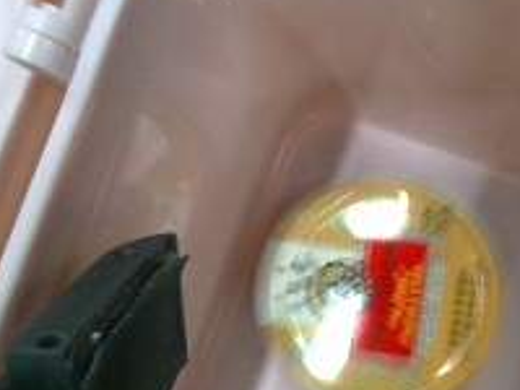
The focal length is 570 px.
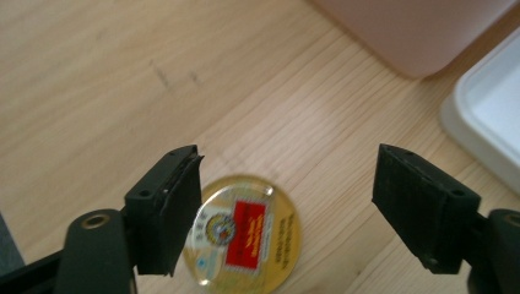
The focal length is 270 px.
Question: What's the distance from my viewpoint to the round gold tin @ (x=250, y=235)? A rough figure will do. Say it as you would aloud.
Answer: fifteen centimetres

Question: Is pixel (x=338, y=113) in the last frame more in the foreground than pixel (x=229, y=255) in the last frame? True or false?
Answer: false

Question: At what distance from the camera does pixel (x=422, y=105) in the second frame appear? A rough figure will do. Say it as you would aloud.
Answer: twenty centimetres

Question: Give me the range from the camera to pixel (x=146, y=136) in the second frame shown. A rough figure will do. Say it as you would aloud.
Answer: twenty centimetres

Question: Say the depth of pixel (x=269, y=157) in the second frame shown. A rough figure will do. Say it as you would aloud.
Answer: nineteen centimetres

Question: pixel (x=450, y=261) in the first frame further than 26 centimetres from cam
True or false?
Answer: false

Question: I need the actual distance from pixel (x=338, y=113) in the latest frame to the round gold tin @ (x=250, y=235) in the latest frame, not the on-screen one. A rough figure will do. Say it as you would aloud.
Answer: eleven centimetres

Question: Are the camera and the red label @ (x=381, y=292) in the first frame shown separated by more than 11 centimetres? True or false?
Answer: true

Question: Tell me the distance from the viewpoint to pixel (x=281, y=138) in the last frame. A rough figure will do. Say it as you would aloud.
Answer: nineteen centimetres

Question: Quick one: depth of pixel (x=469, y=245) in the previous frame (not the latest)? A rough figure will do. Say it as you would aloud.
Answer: sixteen centimetres

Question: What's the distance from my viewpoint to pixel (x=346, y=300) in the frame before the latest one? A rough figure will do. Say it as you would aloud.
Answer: sixteen centimetres

